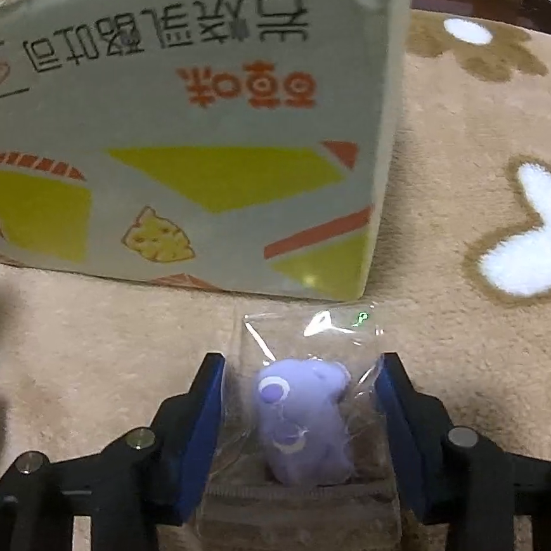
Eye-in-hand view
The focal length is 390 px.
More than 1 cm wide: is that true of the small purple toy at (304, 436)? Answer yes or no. Yes
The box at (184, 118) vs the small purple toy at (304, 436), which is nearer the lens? That's the box.
